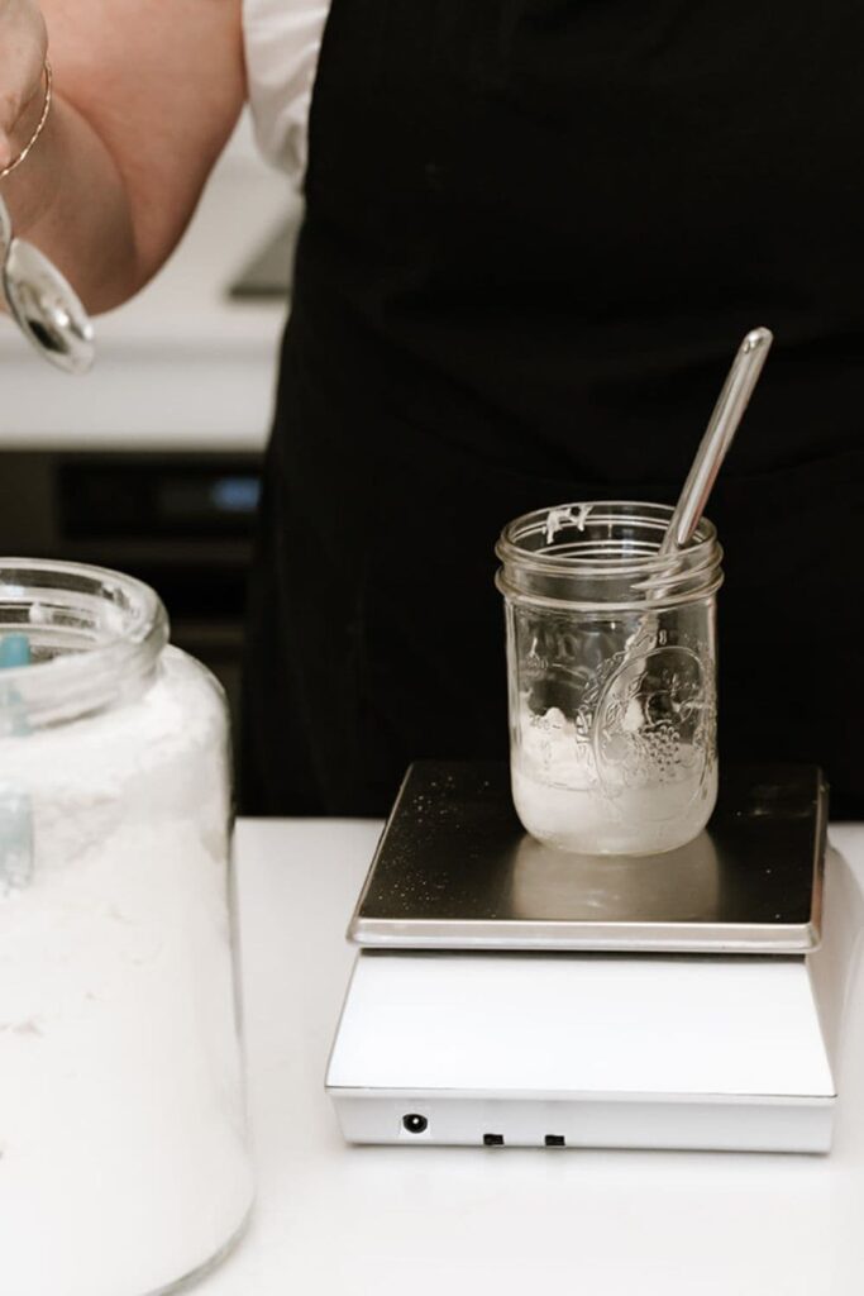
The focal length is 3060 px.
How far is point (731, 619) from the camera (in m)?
1.403
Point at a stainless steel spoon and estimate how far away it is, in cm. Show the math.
Pixel: (705, 471)
Opposite edges: (630, 654), (762, 328)
Size in pixels = sqrt((762 - 630)^2 + (654 - 328)^2) = 352 px
Actual size: about 12.8 cm
Distance from the camera = focal length * actual size / size in pixels = 3060 * 12.8 / 352 = 111.3 cm
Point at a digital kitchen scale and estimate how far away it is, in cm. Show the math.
Pixel: (591, 976)
Opposite edges: (349, 987), (840, 968)
Size in pixels = sqrt((840 - 349)^2 + (987 - 968)^2) = 491 px
Actual size: about 17.3 cm
Distance from the camera = focal length * actual size / size in pixels = 3060 * 17.3 / 491 = 107.8 cm
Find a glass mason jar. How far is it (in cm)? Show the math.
Pixel: (610, 676)
Opposite edges: (600, 504), (621, 854)
Size in pixels = sqrt((621 - 600)^2 + (854 - 504)^2) = 351 px
Actual size: about 12.9 cm
Distance from the camera = focal length * actual size / size in pixels = 3060 * 12.9 / 351 = 112.5 cm
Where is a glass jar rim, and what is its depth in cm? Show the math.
Pixel: (604, 557)
Opposite edges: (497, 554), (720, 562)
Size in pixels = sqrt((720 - 497)^2 + (562 - 554)^2) = 223 px
Actual size: about 8.2 cm
Distance from the camera = focal length * actual size / size in pixels = 3060 * 8.2 / 223 = 112.5 cm
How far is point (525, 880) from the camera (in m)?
1.123
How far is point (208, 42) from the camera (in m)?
1.472
